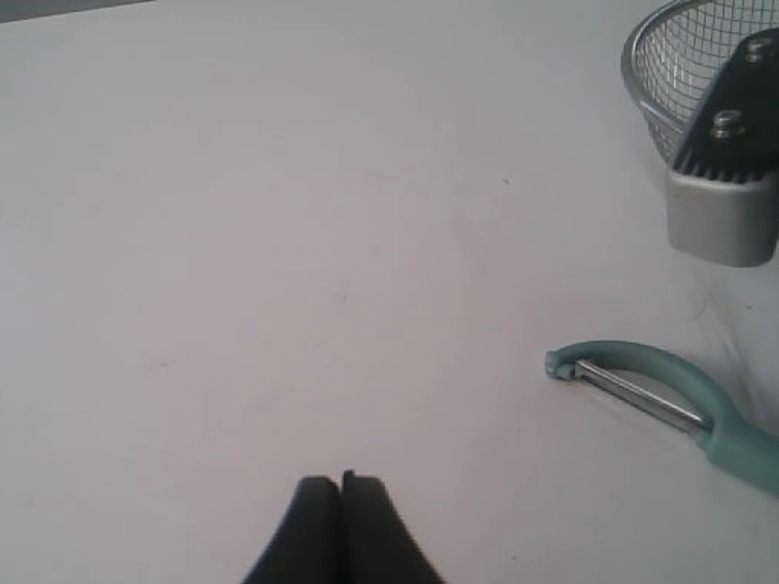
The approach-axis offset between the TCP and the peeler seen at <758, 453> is 117 mm.
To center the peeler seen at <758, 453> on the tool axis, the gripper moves 139 mm to the right and 53 mm down.
